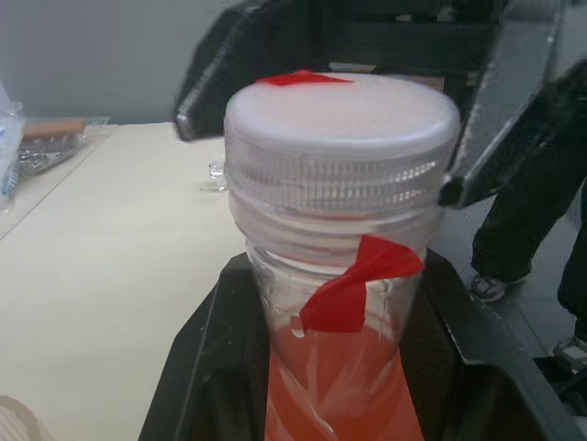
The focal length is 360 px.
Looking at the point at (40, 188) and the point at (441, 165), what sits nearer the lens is the point at (441, 165).
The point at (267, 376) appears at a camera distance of 0.067 metres.
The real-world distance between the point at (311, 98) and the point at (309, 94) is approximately 0.002 metres.
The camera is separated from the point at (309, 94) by 0.062 metres.
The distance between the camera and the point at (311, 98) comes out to 0.060 metres.
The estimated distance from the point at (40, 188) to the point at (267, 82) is 0.488 metres.
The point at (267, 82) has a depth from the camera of 0.063 metres.
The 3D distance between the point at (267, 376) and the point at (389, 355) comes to 0.024 metres.
